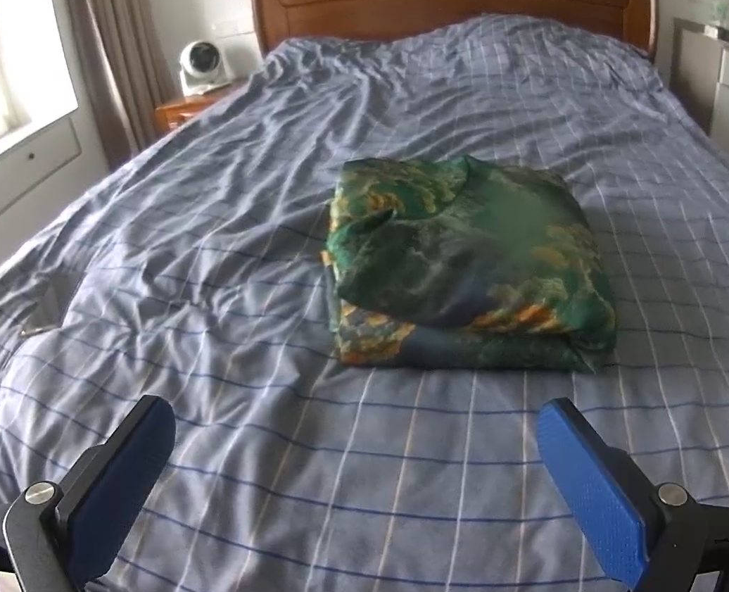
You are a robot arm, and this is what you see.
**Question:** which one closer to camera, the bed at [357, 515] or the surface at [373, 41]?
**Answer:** the bed at [357, 515]

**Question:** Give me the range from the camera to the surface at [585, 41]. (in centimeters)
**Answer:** approx. 124.5 centimeters

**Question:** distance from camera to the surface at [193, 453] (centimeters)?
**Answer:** approx. 31.0 centimeters

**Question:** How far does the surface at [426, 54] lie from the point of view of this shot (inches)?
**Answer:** approx. 55.3 inches

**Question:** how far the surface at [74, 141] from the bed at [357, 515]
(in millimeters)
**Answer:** approx. 2324 millimeters

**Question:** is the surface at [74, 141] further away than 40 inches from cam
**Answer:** yes

